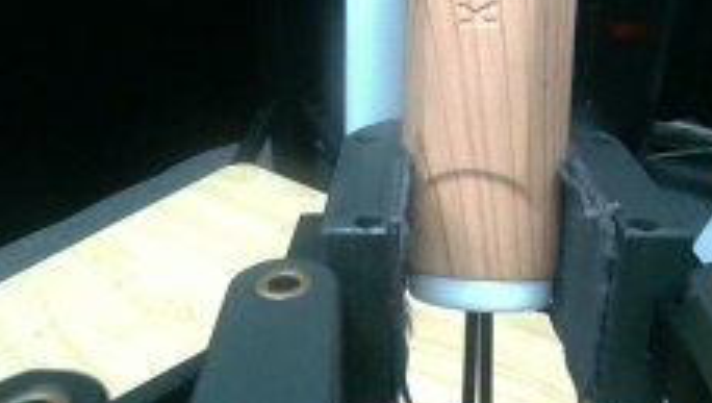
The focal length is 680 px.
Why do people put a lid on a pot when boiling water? A lid traps heat so the water boils faster.
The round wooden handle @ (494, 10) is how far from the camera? 3.3 inches or so.
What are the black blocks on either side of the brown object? Gripper jaws
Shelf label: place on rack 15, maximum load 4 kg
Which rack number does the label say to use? The label says to use rack 15.
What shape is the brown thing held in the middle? It is a cylinder.
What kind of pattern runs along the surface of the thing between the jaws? Dark wood-grain lines
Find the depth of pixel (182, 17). Estimated at 56.9 inches.
